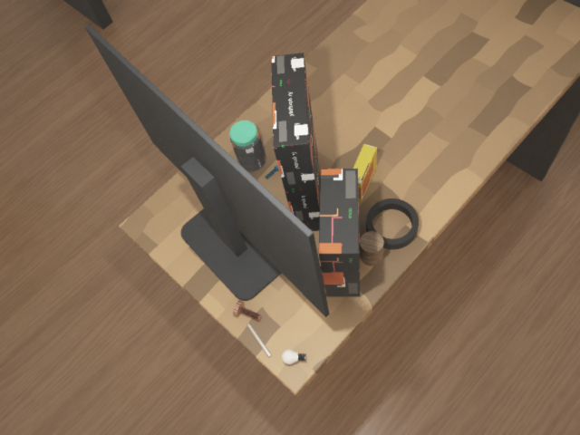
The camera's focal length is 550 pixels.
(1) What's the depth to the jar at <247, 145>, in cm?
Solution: 109.8
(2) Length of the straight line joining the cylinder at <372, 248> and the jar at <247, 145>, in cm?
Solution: 32.1
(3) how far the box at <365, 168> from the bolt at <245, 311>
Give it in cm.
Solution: 35.6
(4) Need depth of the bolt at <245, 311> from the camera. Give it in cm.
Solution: 102.0
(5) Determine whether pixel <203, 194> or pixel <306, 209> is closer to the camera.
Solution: pixel <203, 194>
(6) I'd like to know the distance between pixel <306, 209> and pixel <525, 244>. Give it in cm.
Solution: 100.9
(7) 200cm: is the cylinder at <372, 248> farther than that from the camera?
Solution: no
